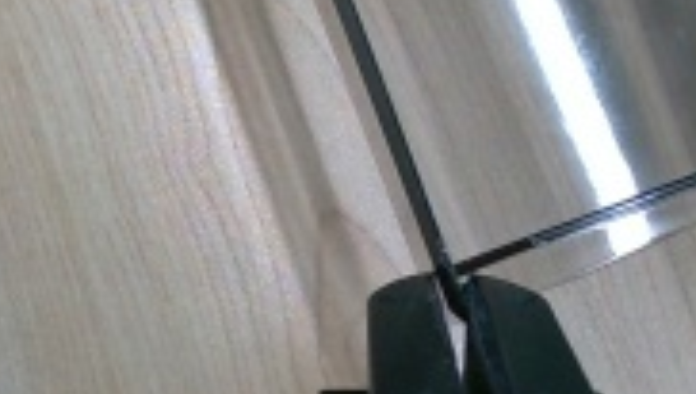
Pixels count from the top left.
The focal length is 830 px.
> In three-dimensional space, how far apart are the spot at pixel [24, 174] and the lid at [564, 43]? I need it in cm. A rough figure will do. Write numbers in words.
Ten centimetres
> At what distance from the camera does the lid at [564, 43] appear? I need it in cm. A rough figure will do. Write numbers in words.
Sixteen centimetres
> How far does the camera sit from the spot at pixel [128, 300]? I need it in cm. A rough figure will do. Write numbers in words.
Fifteen centimetres
